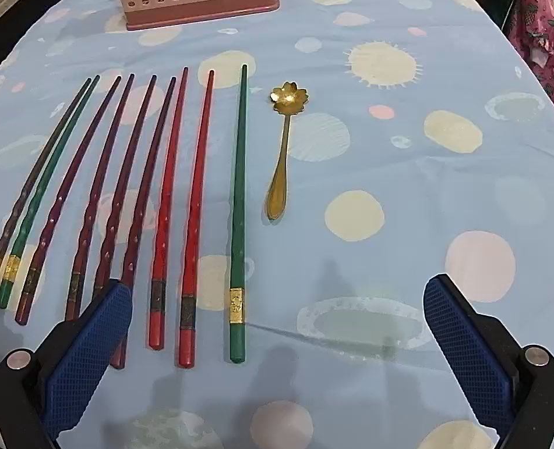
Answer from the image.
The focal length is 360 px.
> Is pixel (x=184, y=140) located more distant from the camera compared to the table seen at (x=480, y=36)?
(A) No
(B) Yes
A
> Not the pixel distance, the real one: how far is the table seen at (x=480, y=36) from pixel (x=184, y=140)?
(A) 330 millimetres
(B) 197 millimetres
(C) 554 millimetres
A
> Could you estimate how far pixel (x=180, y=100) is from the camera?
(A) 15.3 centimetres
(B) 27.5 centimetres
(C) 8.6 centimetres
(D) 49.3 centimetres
B
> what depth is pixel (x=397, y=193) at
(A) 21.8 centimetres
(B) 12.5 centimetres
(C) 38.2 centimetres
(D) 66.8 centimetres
A
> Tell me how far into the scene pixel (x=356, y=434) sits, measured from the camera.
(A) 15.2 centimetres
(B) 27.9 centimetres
A
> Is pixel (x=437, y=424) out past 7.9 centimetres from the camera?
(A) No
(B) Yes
B
